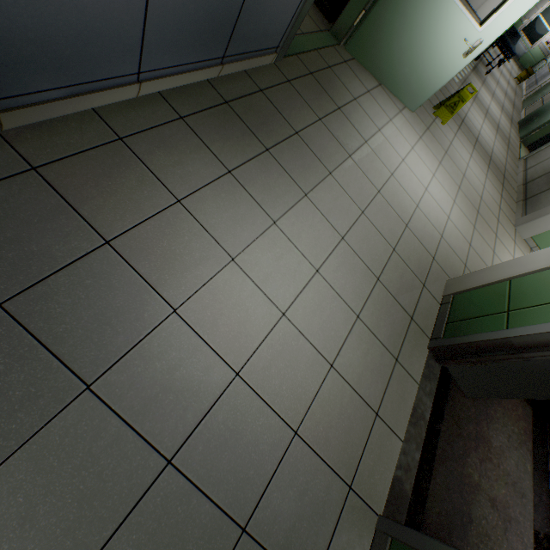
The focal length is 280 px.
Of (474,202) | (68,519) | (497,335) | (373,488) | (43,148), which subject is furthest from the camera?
(474,202)

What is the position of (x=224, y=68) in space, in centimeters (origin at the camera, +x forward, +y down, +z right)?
(231, -174, -42)

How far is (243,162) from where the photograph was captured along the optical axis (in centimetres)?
215

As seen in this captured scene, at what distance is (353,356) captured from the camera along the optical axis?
2.05 metres

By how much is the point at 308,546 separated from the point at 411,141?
15.1 ft

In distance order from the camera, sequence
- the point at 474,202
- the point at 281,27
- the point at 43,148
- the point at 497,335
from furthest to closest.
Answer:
the point at 474,202 → the point at 281,27 → the point at 497,335 → the point at 43,148

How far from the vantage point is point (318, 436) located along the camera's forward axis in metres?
1.69

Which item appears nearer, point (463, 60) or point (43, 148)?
point (43, 148)

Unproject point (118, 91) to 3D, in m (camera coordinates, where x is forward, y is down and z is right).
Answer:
(1.70, -1.14, -0.97)

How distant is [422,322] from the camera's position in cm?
263

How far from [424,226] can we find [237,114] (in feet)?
8.05

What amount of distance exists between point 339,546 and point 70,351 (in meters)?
1.75

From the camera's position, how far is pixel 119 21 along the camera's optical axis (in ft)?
4.57

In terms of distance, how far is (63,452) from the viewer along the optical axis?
1.10 metres

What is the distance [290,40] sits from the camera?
8.94 feet

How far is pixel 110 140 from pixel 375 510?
2.78 m

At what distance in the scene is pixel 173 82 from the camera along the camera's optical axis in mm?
1989

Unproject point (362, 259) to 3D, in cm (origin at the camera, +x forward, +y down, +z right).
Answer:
(249, -14, 79)

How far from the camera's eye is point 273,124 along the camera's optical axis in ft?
8.21

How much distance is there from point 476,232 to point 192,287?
4332 mm

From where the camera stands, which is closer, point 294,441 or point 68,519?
point 68,519

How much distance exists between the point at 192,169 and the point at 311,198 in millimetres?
1039

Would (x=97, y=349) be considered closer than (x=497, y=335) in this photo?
Yes
